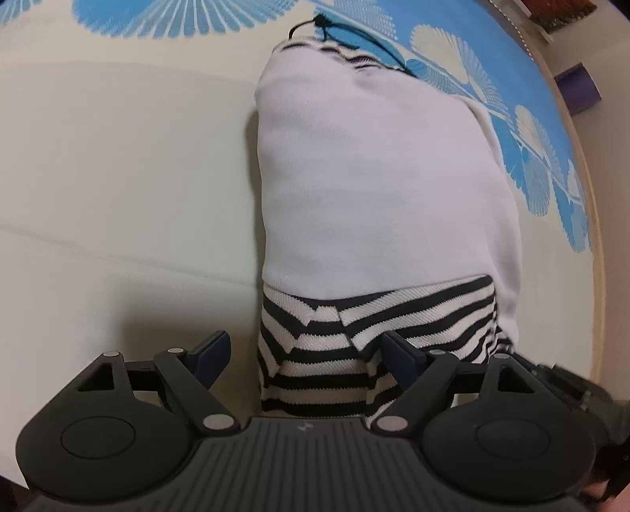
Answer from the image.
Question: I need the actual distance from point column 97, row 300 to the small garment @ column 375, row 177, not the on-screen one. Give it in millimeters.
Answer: 186 mm.

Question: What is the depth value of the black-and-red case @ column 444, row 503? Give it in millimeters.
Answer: No black-and-red case in view.

